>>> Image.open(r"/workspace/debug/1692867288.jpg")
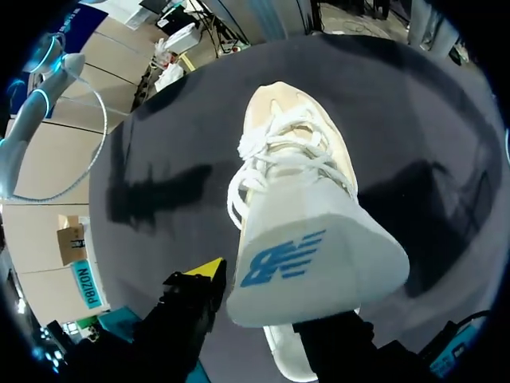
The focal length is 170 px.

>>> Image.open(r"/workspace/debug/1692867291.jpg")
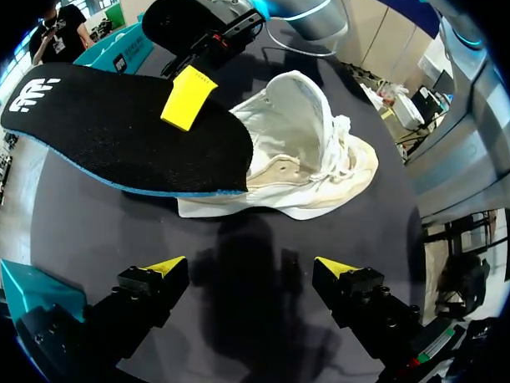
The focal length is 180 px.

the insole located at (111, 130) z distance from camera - 7 cm
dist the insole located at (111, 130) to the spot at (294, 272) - 23 cm
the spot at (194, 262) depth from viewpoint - 20 cm
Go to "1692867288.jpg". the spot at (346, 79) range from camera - 16 cm
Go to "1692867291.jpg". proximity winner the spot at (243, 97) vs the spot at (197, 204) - the spot at (197, 204)
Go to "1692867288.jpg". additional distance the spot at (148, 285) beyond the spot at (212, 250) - 7 cm
